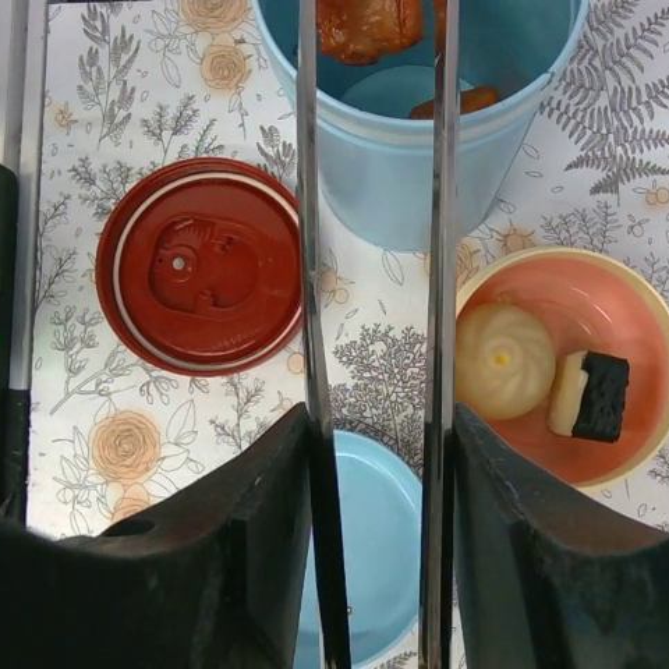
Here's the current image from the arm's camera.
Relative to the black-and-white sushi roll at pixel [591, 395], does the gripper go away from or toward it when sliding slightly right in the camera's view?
toward
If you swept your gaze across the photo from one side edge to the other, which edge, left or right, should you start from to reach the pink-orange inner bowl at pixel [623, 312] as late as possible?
left
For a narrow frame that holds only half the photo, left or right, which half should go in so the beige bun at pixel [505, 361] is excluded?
left
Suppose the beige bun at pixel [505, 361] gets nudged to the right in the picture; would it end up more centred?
no
